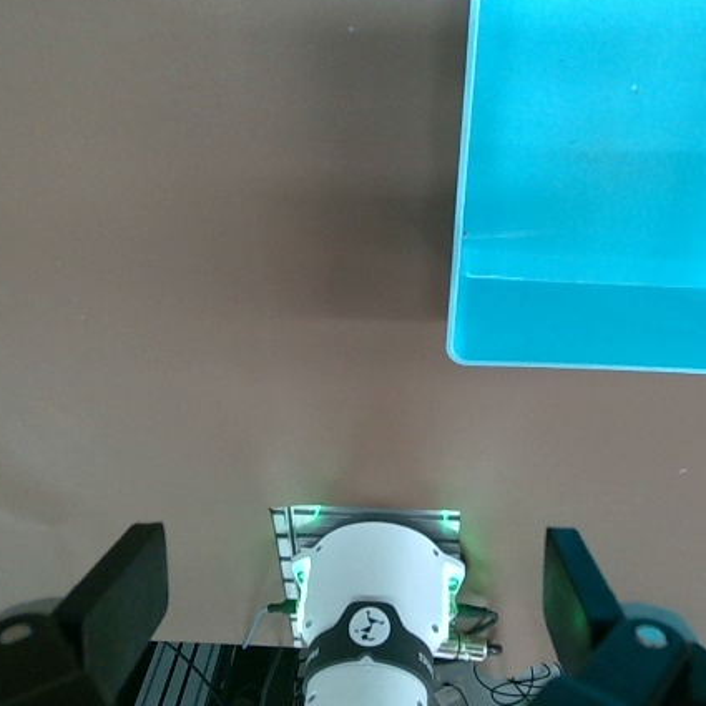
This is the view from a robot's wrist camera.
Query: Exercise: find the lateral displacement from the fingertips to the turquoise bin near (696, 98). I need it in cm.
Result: right 20.9
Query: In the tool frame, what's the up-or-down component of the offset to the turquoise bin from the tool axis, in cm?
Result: up 16.9
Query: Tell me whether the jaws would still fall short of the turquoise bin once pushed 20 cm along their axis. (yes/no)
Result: Yes.
